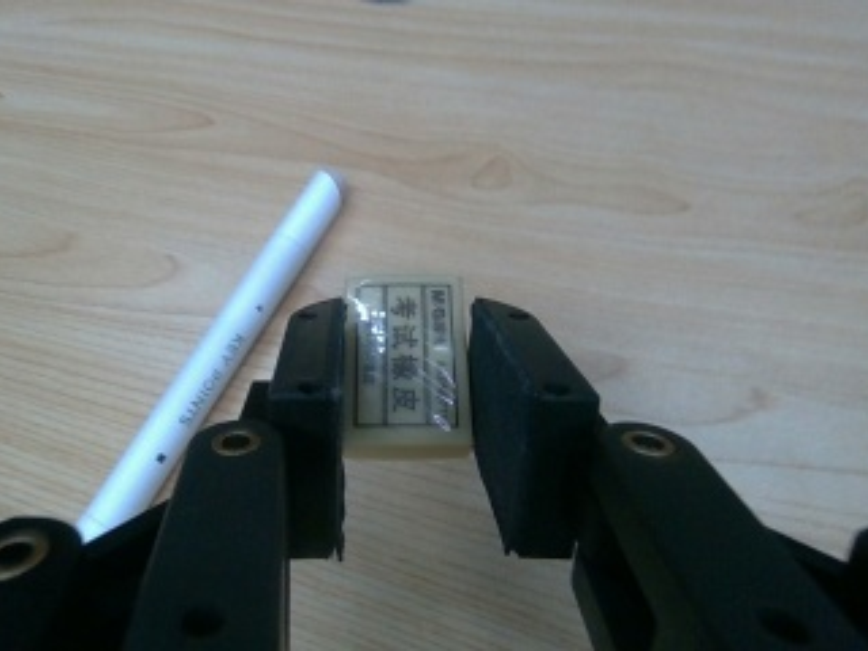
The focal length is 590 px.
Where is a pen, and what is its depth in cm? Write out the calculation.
Location: (147, 459)
Edge pixels: (197, 348), (233, 372)
Size in the image = √((233 − 197)² + (372 − 348)²) = 43 px
Actual size ≈ 1.2 cm
Distance from the camera = focal length × actual size / size in the image = 590 × 1.2 / 43 = 16.5 cm
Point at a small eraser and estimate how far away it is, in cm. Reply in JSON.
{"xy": [408, 372], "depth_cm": 10.1}
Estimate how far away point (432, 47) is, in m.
0.224
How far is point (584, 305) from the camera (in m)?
0.164
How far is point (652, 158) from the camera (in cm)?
18.6
